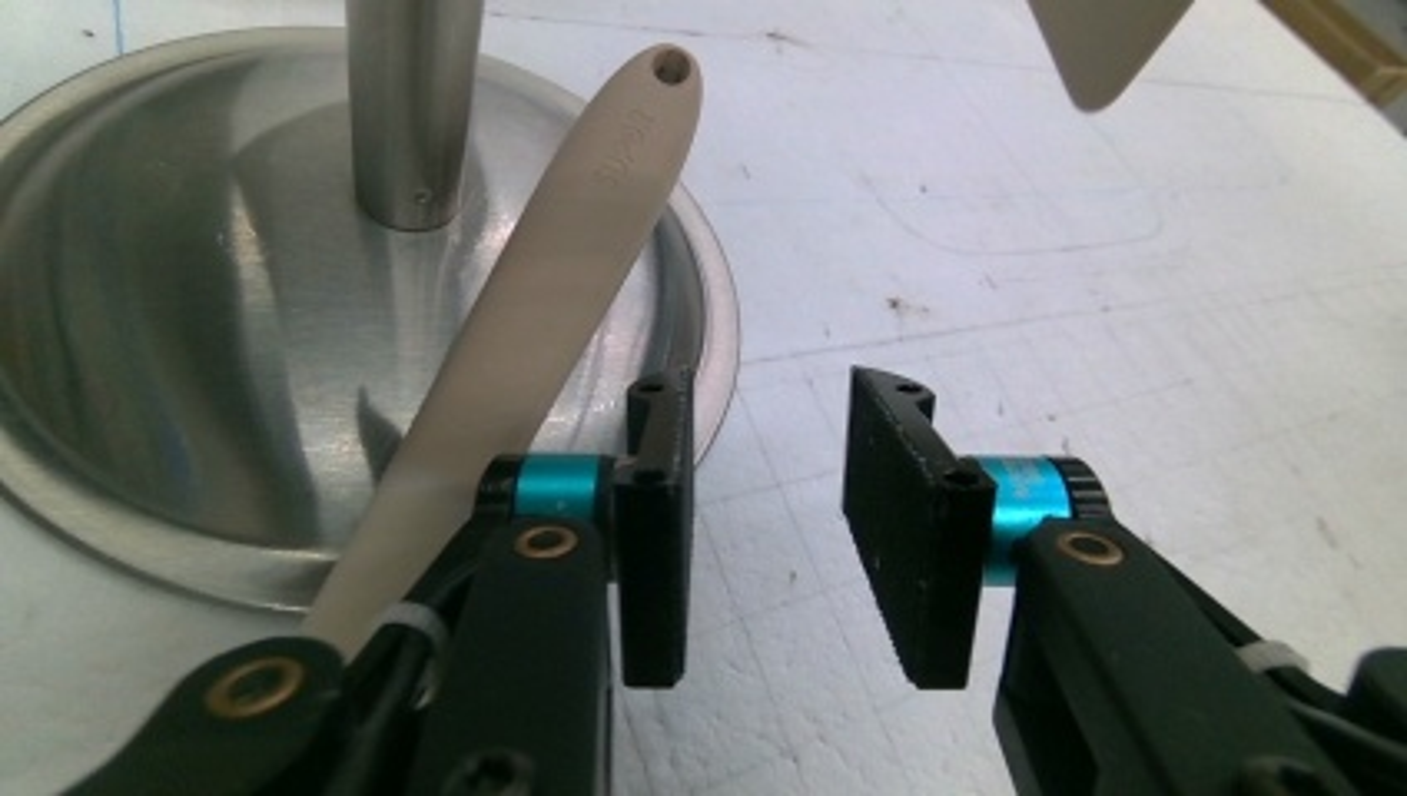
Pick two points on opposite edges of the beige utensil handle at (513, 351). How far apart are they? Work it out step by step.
Actual size ≈ 2.0 cm
Endpoints: (464, 325), (566, 380)
Size in pixels = √((566 - 464)² + (380 - 325)²) = 116 px
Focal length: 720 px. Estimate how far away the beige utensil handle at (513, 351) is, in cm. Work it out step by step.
Distance from the camera = focal length · actual size / size in pixels = 720 · 2.0 / 116 = 12.4 cm
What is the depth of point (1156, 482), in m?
0.20
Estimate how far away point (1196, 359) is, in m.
0.24
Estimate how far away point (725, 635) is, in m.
0.13
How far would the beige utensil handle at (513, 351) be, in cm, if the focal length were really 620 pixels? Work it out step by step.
Distance from the camera = focal length · actual size / size in pixels = 620 · 2.0 / 116 = 10.7 cm
